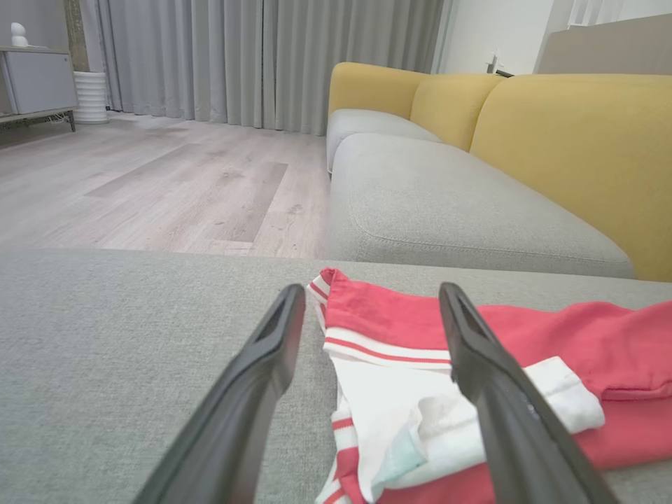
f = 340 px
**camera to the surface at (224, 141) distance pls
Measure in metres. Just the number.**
2.69

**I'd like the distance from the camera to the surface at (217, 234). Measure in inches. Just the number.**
49

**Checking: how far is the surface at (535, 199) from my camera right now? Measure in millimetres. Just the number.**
769

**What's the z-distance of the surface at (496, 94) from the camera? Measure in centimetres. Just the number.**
135

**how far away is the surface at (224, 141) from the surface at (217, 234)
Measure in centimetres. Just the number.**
170

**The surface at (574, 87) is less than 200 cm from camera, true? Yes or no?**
yes

